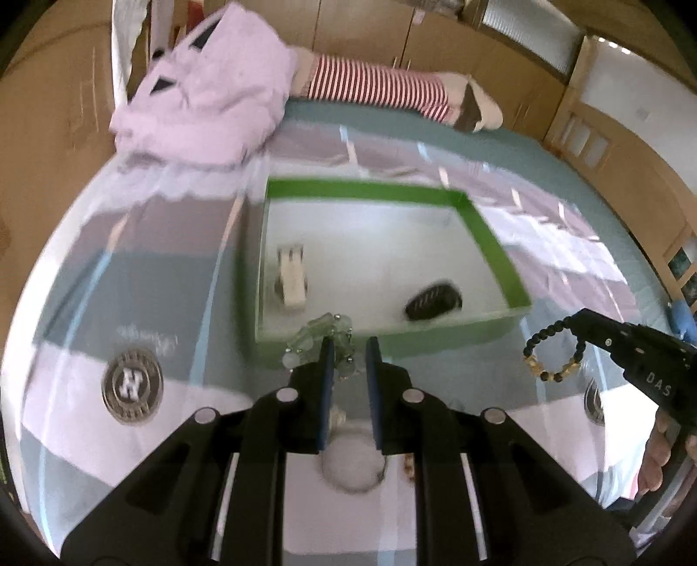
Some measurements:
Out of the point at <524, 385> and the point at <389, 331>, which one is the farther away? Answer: point at <524, 385>
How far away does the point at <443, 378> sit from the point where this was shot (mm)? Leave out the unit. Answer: 253
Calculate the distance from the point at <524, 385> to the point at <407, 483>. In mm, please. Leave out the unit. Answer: 184
